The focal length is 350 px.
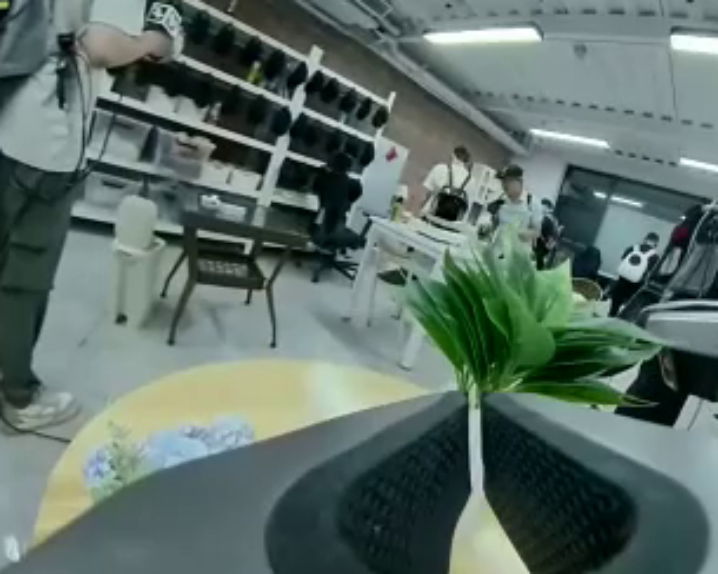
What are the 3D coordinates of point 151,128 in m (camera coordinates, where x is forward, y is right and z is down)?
(2.460, -1.602, -1.091)

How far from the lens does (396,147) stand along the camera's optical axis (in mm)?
3787

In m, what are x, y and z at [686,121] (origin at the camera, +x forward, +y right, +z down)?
(2.515, 3.503, -1.734)

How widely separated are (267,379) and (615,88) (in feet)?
13.548

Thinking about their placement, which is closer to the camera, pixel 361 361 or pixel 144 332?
pixel 144 332

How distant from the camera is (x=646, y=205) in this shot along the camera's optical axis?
3.772m

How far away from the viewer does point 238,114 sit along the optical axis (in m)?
2.775

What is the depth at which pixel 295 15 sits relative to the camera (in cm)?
301.0

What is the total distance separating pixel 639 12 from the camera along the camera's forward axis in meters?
1.513

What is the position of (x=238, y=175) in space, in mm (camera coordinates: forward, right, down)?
(3003, -1051, -912)

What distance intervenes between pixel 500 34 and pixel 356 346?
261.7cm

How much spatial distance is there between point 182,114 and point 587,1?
3240 millimetres

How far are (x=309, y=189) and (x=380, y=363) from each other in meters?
1.934

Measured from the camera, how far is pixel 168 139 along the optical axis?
2.485 metres

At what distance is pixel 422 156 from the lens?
4.542 m

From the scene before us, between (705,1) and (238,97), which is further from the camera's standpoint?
(238,97)

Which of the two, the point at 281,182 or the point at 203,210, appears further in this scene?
the point at 281,182

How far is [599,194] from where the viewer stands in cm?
419.9

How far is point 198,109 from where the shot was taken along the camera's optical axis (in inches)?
103.78

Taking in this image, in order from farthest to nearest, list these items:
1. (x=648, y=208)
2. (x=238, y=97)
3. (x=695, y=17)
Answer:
(x=648, y=208) → (x=238, y=97) → (x=695, y=17)

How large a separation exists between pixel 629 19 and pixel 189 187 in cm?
365.3

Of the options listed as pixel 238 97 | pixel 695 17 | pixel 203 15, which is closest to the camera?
pixel 695 17

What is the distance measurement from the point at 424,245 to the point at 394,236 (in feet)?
0.888
